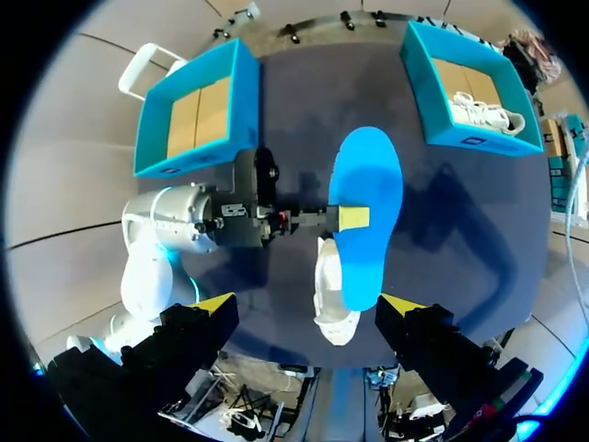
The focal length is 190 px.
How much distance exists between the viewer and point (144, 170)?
1.208 ft

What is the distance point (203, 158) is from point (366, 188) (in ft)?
1.27

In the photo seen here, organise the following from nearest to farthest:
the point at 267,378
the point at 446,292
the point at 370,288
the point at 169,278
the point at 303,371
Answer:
the point at 169,278
the point at 370,288
the point at 446,292
the point at 303,371
the point at 267,378

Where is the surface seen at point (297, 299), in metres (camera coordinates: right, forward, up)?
(-0.026, 0.482, -0.192)

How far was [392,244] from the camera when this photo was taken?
42.0cm

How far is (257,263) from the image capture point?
48.9 centimetres

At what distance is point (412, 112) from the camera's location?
36.2cm

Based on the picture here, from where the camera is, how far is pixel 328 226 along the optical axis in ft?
0.64

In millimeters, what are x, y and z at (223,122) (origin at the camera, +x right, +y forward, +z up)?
(-233, 444, 286)

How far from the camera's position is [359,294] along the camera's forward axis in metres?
0.25

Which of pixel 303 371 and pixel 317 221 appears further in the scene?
pixel 303 371

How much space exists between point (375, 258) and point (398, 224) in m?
0.23

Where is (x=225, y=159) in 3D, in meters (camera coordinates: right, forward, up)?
(-0.209, 0.438, 0.168)

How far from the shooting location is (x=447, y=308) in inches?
16.09

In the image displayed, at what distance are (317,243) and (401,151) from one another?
294 mm

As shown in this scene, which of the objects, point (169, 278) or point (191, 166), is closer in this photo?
point (169, 278)

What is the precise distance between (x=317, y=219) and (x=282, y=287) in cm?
34.0

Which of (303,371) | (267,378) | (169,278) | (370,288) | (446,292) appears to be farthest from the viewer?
(267,378)

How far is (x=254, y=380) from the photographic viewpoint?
5.226 ft

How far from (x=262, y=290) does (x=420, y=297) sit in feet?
1.39

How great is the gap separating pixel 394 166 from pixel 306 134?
0.28m

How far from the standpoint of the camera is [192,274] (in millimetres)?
546
